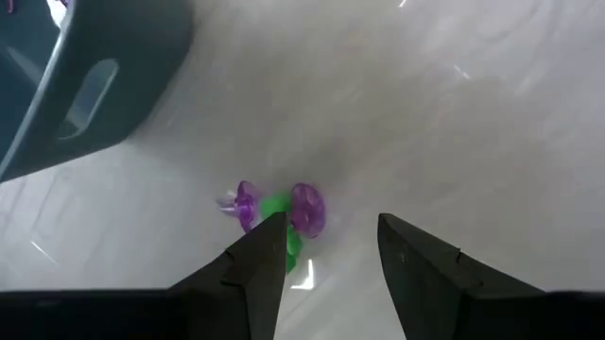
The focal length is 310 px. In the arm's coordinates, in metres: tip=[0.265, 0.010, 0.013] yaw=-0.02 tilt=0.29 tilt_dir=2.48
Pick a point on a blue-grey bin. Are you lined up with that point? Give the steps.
Blue-grey bin: at (72, 84)
Spot straight below the gripper: (341, 209)
Offset right in the picture ~ -0.071 m
Offset up in the picture ~ 0.049 m
Picture right, in the arm's axes = (cos(yaw), sin(yaw)) = (cos(-0.02), sin(-0.02)) = (1.000, -0.020)
Picture up, in the arm's axes = (-sin(yaw), cos(yaw)) = (0.020, 1.000)
Move = offset right * picture right + offset up * picture up = -0.071 * (1.000, -0.020) + 0.049 * (0.020, 1.000) = (-0.070, 0.050) m
Goal = tip + move = (0.265, 0.010) + (-0.070, 0.050) = (0.195, 0.060) m
Distance to move = sqrt((-0.070)**2 + 0.050**2) = 0.086 m
Lined up (within 0.02 m)? 0.086 >= 0.02, so no
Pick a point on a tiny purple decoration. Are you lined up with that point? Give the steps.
Tiny purple decoration: at (307, 212)
Spot straight below the gripper: (341, 209)
Offset right in the picture ~ -0.014 m
Offset up in the picture ~ -0.002 m
Picture right, in the arm's axes = (cos(yaw), sin(yaw)) = (cos(-0.02), sin(-0.02)) = (1.000, -0.020)
Picture up, in the arm's axes = (-sin(yaw), cos(yaw)) = (0.020, 1.000)
Move = offset right * picture right + offset up * picture up = -0.014 * (1.000, -0.020) + (-0.002) * (0.020, 1.000) = (-0.014, -0.002) m
Goal = tip + move = (0.265, 0.010) + (-0.014, -0.002) = (0.251, 0.008) m
Distance to move = sqrt((-0.014)**2 + (-0.002)**2) = 0.014 m
Lined up (within 0.02 m)? 0.014 < 0.02, so yes
